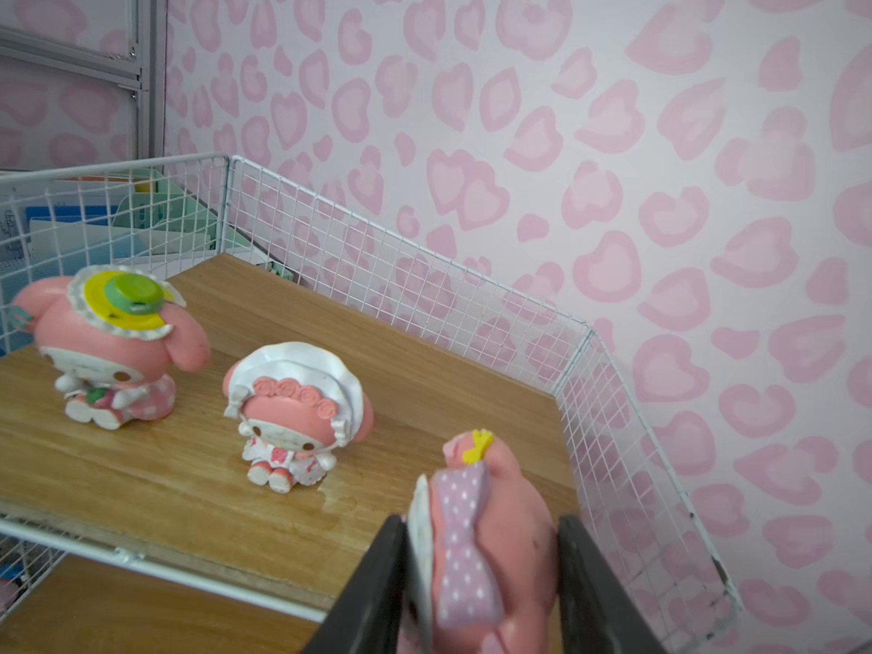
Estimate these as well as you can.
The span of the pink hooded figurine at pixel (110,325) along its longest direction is 0.062 m.
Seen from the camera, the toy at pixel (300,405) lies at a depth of 0.139 m.
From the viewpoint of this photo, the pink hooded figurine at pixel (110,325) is 0.125 m away.
